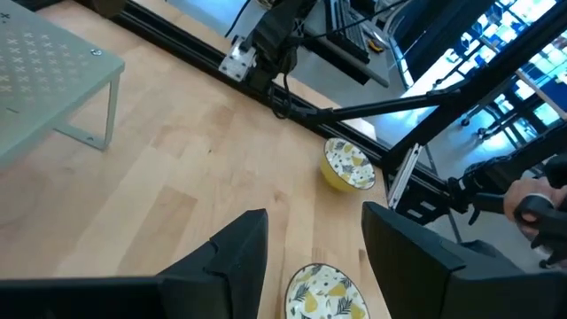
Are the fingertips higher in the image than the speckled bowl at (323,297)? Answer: Yes.
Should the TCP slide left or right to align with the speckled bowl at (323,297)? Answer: It's right for the speckled bowl at (323,297).
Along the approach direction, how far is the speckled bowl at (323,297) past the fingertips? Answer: 19.5 centimetres from the fingertips.
